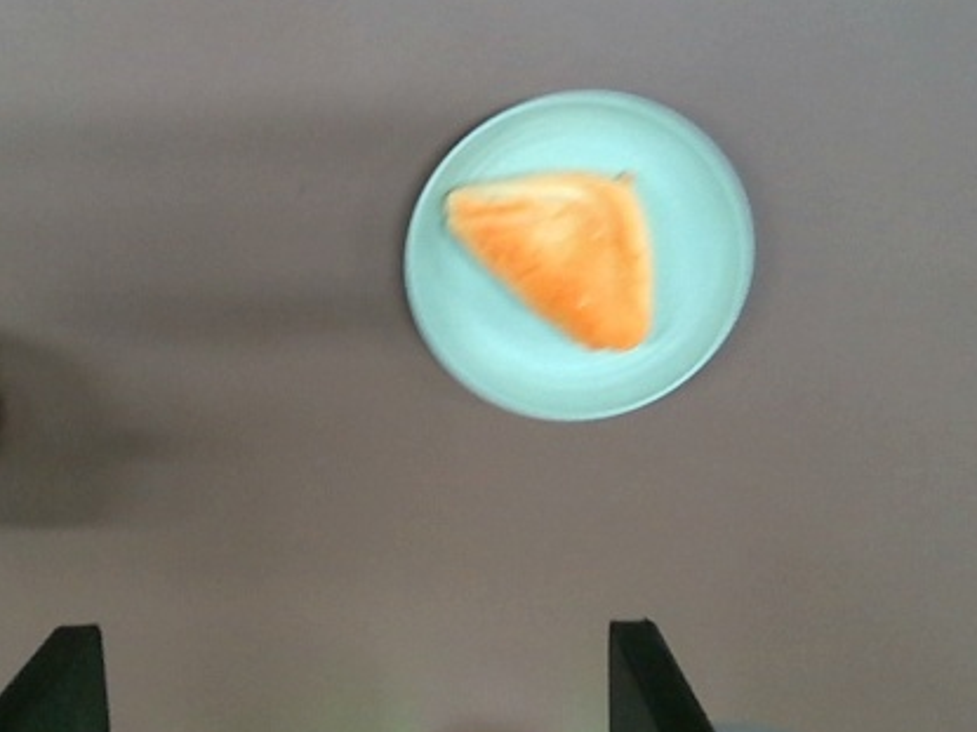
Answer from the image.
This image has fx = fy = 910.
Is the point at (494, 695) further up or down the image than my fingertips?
down
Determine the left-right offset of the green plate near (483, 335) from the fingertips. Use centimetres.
right by 4.5
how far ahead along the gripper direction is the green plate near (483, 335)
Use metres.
0.407
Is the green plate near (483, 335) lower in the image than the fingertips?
no
